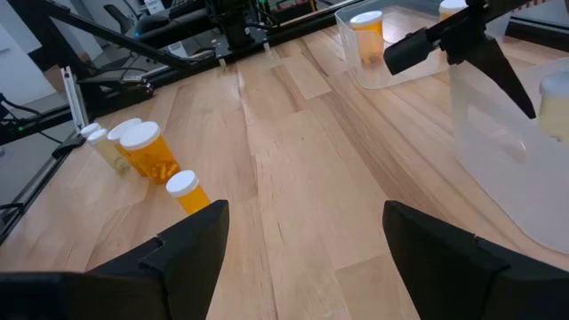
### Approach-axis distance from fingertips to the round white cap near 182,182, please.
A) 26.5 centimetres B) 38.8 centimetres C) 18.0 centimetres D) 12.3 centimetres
D

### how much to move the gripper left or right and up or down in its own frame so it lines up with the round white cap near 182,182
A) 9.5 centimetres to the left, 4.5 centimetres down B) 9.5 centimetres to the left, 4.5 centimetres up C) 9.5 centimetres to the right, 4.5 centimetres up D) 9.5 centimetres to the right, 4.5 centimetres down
A

